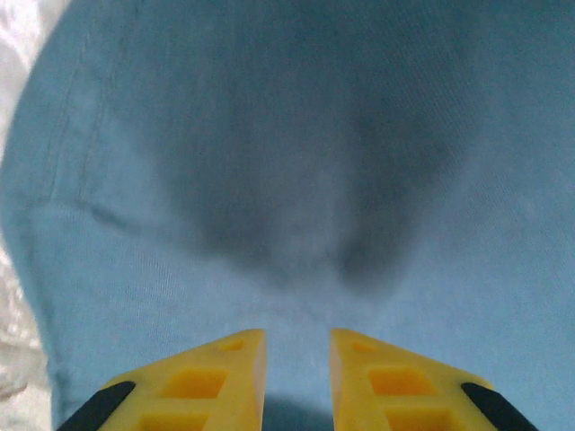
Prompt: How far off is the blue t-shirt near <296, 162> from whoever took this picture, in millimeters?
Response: Approximately 91 mm.

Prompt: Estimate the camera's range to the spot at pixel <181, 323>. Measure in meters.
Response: Approximately 0.125 m.

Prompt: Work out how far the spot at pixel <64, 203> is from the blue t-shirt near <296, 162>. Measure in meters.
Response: Approximately 0.065 m.

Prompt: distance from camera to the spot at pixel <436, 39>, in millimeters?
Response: Approximately 75 mm.

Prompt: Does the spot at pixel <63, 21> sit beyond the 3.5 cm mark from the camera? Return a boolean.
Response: True

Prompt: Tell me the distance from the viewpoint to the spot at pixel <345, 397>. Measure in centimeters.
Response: Approximately 6.4 cm.

